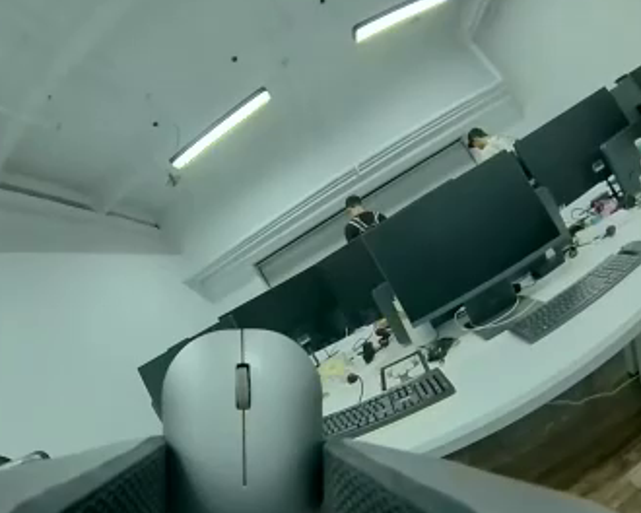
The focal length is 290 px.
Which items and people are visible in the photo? The photo shows a computer mouse, keyboards, monitors, cables, desks, ceiling lights, and two people in the background.
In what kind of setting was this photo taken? The photo was taken in an indoor office or computer room with white walls.
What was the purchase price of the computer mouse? The purchase price cannot be determined from the photo.
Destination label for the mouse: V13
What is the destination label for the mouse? The destination label for the mouse is V13.
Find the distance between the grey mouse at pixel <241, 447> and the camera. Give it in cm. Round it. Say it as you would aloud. nine centimetres
